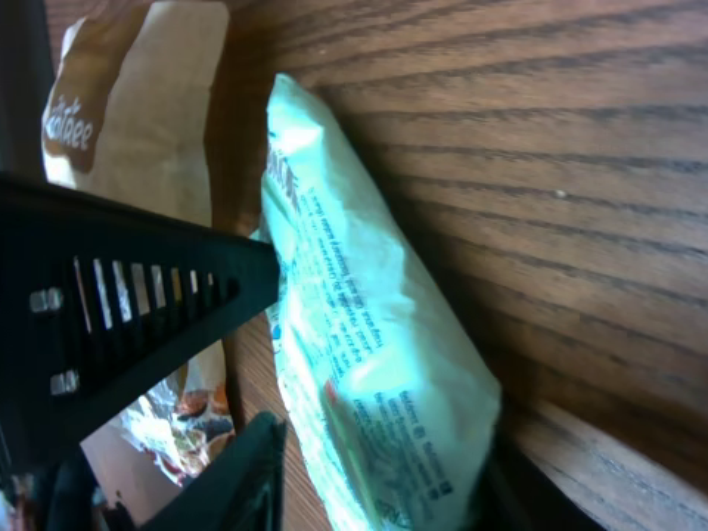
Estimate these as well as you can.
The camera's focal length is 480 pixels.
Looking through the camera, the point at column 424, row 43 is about 108 millimetres away.
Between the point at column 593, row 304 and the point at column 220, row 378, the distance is 171 millimetres.
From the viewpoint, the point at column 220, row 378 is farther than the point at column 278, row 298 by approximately 67 millimetres.
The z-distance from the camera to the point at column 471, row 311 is 111 millimetres.
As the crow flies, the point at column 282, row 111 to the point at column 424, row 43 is 37 millimetres.
